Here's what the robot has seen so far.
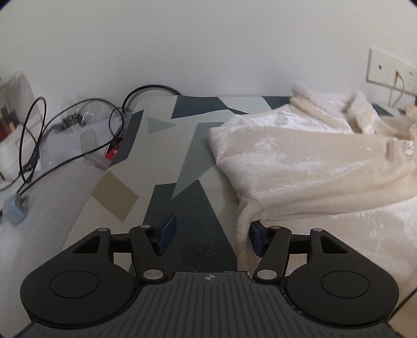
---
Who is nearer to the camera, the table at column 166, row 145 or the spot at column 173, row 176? the spot at column 173, row 176
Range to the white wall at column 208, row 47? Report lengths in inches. 12.9 inches
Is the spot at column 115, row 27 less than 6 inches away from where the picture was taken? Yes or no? no
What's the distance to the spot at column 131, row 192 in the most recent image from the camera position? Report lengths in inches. 9.0 inches
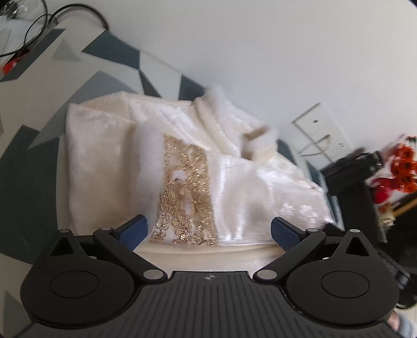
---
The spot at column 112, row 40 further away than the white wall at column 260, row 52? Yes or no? no
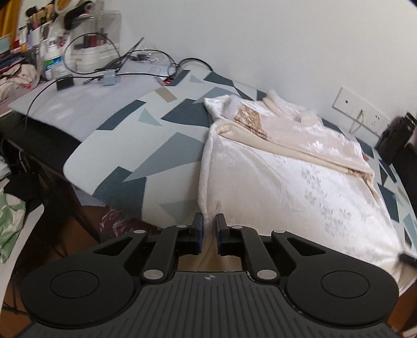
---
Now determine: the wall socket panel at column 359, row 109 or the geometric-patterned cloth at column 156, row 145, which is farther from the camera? the wall socket panel
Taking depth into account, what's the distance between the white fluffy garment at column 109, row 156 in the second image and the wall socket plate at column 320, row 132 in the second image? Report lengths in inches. 20.7 inches
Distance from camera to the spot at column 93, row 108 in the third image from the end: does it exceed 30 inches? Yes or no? no
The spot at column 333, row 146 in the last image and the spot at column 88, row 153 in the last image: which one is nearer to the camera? the spot at column 88, row 153 in the last image
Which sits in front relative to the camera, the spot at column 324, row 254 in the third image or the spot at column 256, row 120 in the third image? the spot at column 324, row 254 in the third image
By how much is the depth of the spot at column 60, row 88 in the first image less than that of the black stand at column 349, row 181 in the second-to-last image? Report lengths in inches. 7.8 inches
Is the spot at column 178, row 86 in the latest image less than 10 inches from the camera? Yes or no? no
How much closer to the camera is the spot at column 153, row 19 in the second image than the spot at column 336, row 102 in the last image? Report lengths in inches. 13.1 inches
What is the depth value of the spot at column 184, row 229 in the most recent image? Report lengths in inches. 4.0 inches
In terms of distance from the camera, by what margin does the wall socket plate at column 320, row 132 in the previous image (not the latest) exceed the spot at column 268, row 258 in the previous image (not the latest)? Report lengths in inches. 10.1 inches
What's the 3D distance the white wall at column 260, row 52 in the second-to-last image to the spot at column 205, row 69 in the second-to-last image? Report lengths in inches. 4.5 inches
